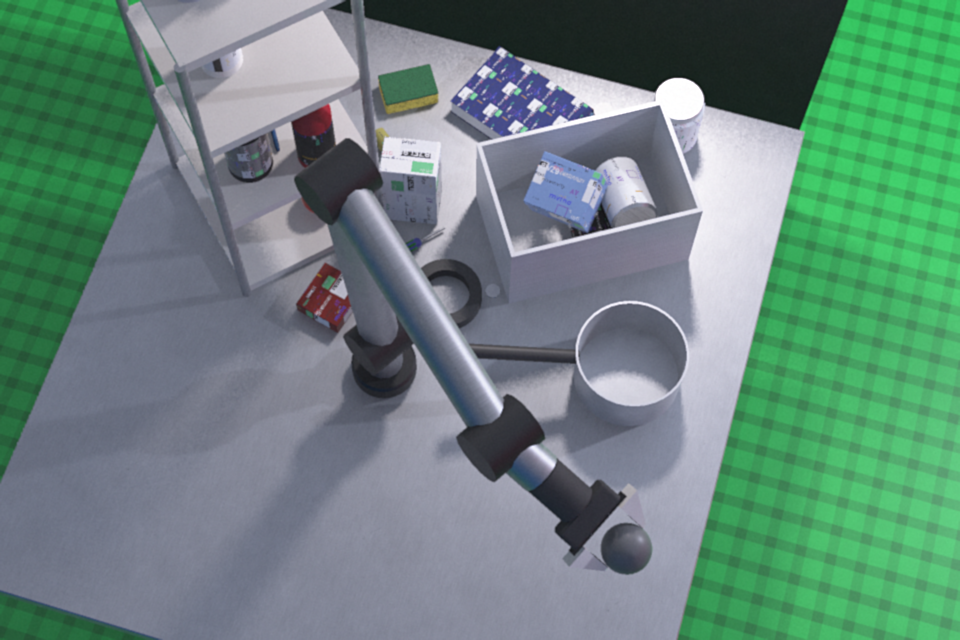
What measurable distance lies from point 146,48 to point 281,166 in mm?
279

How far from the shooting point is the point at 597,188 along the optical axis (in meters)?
2.460

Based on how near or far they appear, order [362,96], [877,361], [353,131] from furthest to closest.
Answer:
[877,361], [353,131], [362,96]

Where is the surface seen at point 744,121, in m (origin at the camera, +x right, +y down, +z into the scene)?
(0.441, -0.331, 2.712)

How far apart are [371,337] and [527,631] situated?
1.589 ft

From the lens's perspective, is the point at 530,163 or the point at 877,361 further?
the point at 877,361

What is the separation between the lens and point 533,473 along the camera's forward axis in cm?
202.6

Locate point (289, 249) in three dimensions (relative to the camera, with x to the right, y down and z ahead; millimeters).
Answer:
(-303, -112, 2590)

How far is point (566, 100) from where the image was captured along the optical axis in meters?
2.685

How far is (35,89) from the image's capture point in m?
3.434

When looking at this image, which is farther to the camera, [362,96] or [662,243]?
[662,243]

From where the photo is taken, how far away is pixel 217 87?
2.209m

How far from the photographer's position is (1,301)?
3239mm

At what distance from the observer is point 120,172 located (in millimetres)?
3357

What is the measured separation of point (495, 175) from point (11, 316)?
1.166 meters

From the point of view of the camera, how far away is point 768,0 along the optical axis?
2.741 m

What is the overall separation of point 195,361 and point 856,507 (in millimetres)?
1315
